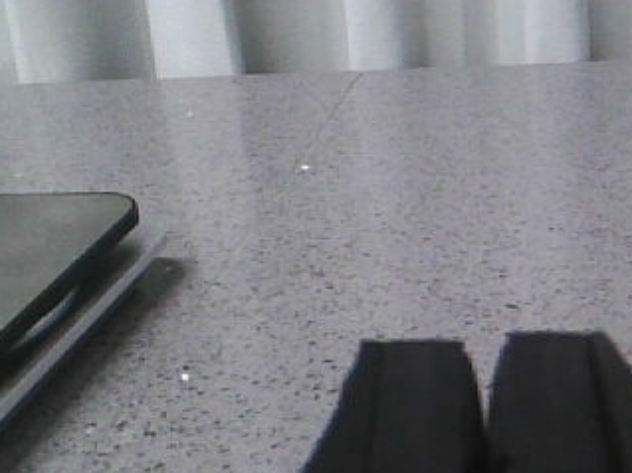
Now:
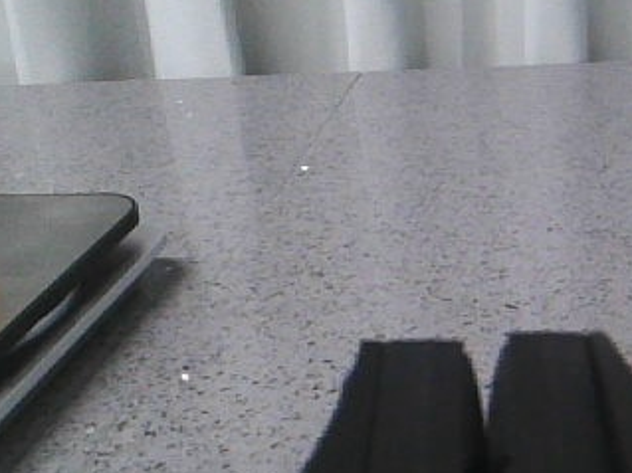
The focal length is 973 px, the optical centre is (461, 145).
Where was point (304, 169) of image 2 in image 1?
[304, 168]
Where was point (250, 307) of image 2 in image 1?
[250, 307]
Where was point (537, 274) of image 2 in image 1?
[538, 273]
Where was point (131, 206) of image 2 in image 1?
[131, 206]
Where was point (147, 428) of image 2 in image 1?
[147, 428]
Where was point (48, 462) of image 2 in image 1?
[47, 462]
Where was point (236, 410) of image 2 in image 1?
[236, 410]
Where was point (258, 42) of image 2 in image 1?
[259, 41]
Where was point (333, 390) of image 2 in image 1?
[334, 390]
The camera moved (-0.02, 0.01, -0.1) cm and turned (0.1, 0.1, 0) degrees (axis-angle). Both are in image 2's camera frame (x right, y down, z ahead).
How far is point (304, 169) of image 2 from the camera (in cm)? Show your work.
Match in image 1: (304, 168)
Lens distortion: small
With the camera's turn undone = (304, 168) rotated by (-0.1, -0.1, 0) degrees = (302, 170)
Disparity in x = 302 - 304 = -2 px, too small to triangulate
Depth by eye: about 52.6 cm
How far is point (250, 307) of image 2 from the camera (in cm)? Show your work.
Match in image 1: (250, 307)
Lens distortion: small
With the camera's turn undone = (250, 307) rotated by (-0.1, -0.1, 0) degrees = (248, 309)
Disparity in x = 248 - 250 = -2 px, too small to triangulate
Depth by eye: about 38.0 cm
